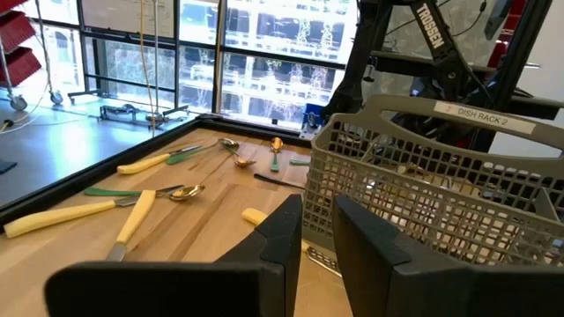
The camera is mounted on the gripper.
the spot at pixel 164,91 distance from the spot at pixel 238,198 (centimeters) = 344
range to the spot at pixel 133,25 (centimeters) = 332
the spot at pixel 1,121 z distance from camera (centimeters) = 263
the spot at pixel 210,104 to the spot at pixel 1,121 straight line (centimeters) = 197
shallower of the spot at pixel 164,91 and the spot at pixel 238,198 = spot at pixel 238,198
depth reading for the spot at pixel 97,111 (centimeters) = 338
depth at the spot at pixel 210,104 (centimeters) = 354
